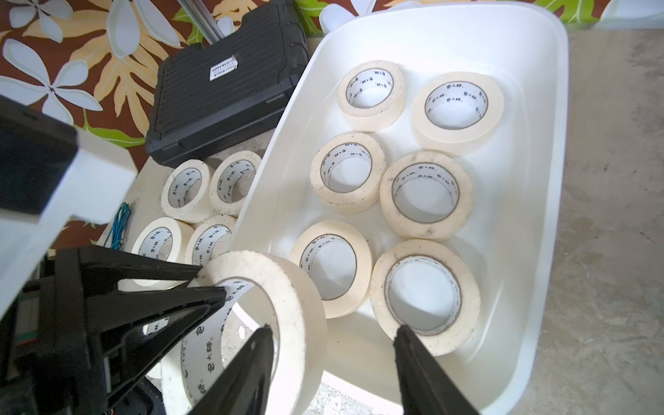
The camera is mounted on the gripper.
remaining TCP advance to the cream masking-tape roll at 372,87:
41.9 cm.
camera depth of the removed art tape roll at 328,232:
32.2 cm.
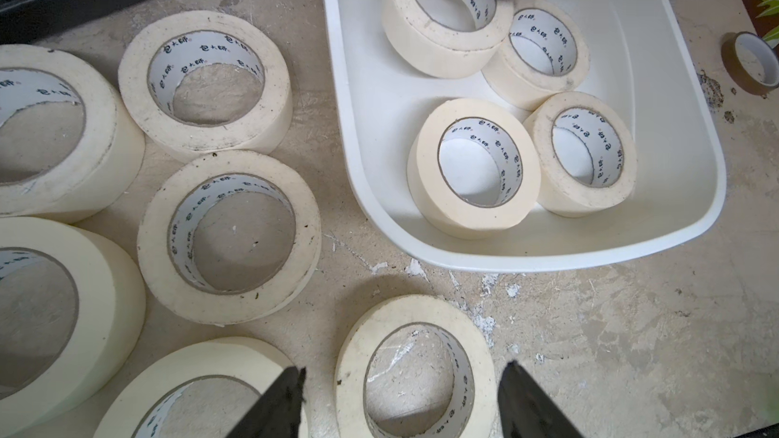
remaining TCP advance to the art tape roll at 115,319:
8.1 cm.
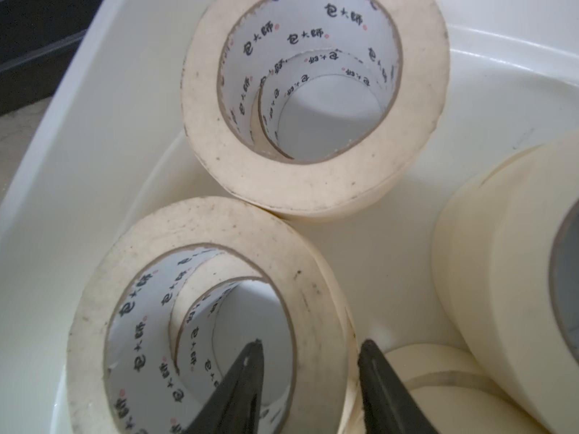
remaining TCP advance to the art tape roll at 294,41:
10.1 cm.
